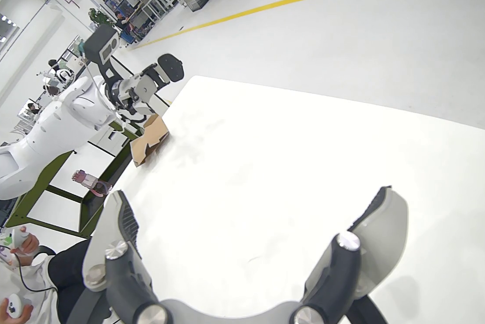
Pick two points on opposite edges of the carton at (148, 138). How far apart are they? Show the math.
True span ≈ 16.4 cm
Edge pixels: (133, 159), (162, 120)
Apparent span = √((162 − 133)² + (159 − 120)²) = 49 px
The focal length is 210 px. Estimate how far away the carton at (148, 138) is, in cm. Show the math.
Depth = focal length × true span ÷ apparent span = 210 × 16.4 ÷ 49 = 70.3 cm
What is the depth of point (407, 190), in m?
0.24
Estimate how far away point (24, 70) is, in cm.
459.6
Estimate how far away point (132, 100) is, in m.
0.41
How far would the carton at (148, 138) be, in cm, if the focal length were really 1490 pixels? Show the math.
Depth = focal length × true span ÷ apparent span = 1490 × 16.4 ÷ 49 = 498.7 cm
